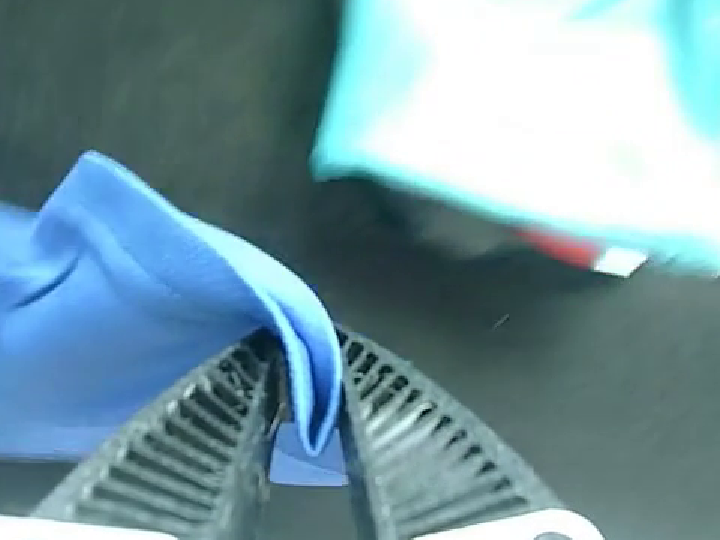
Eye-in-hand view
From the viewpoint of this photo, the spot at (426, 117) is 9 inches away.
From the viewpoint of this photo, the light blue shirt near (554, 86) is 10 inches away.
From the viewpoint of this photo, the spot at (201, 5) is 12 inches away.
